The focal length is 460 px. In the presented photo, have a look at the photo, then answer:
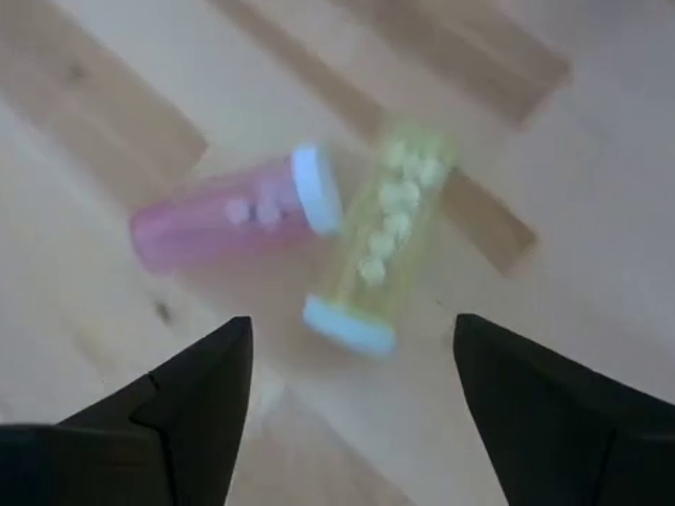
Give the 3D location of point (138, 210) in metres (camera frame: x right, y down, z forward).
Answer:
(-0.069, -0.015, 0.155)

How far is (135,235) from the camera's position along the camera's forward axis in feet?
0.51

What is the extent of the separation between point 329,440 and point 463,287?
0.212 feet

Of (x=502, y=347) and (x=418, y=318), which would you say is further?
(x=418, y=318)

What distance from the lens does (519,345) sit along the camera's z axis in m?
0.09

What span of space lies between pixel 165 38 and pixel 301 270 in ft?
0.30

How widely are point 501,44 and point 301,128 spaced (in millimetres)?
64

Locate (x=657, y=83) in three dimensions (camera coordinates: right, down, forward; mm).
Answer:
(89, -47, 132)

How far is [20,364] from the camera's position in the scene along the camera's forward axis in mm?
163

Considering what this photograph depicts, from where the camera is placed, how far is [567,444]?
2.68 inches

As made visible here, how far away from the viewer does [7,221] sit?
0.535ft

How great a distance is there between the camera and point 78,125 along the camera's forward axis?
158 mm

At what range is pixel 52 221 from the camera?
0.525 feet

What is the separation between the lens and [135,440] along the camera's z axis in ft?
0.17

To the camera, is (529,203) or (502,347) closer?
(502,347)

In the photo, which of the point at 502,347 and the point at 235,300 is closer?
the point at 502,347

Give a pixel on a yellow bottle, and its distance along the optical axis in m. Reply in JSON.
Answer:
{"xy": [384, 238], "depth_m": 0.142}

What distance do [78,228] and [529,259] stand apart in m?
0.15

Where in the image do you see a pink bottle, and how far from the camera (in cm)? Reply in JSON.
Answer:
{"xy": [229, 225], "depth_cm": 15.0}
